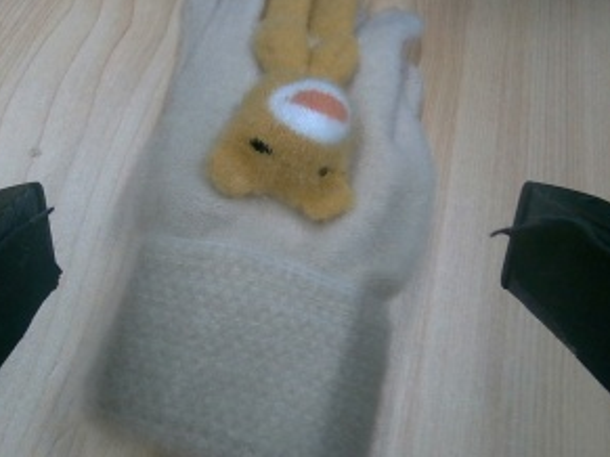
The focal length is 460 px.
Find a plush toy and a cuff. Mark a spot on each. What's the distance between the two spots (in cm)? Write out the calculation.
Plush toy: pixel (279, 156), depth ≈ 11.4 cm
Cuff: pixel (246, 359), depth ≈ 10.3 cm
Gap in the image plane ≈ 4.8 cm
Depth gap = 11.4 - 10.3 = 1.1 cm
Total distance = sqrt(gap in the image plane^2 + depth gap^2) = sqrt(4.8^2 + 1.1^2) = 4.9 cm
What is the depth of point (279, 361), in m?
0.10
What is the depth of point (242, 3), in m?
0.17
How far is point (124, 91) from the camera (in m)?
0.18
